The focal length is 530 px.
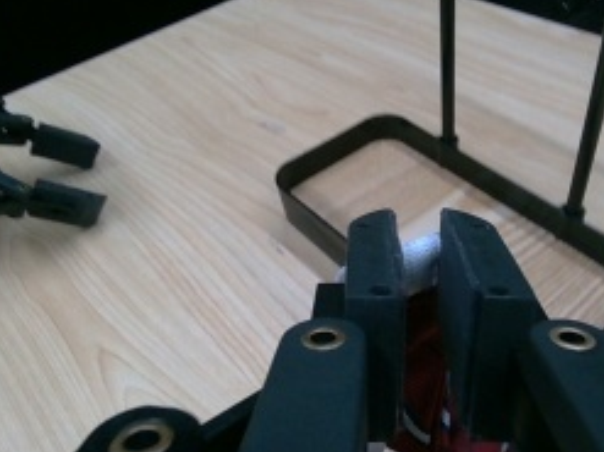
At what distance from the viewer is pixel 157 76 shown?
1.632 ft

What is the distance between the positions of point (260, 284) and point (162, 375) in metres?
0.07

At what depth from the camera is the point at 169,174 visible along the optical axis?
389 millimetres

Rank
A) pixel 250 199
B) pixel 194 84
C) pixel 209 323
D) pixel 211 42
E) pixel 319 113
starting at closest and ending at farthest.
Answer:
pixel 209 323 → pixel 250 199 → pixel 319 113 → pixel 194 84 → pixel 211 42

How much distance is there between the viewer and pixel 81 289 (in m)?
0.32

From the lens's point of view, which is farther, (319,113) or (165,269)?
(319,113)

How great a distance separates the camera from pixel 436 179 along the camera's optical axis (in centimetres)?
32.5

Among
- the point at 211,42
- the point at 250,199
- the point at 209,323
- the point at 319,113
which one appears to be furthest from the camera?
the point at 211,42

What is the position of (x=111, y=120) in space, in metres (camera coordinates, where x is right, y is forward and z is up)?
(-0.152, 0.453, 0.085)

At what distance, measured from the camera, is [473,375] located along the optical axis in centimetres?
8.0

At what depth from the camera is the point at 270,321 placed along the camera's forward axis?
0.28 m

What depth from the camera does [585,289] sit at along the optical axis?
24.9 cm

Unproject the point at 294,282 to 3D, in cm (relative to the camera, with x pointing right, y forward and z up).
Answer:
(-0.3, 29.8, -3.1)

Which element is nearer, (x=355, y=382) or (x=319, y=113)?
(x=355, y=382)

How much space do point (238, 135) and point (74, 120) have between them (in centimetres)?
14.7

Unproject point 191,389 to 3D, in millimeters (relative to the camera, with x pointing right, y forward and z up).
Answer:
(-52, 262, -79)

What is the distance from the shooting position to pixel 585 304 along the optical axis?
0.798ft

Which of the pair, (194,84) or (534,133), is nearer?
(534,133)

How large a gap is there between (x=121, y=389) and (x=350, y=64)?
1.052ft

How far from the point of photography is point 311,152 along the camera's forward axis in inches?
13.15

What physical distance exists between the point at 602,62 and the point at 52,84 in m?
0.47

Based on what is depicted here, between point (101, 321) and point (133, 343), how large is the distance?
27 mm

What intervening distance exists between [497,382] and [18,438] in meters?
0.25
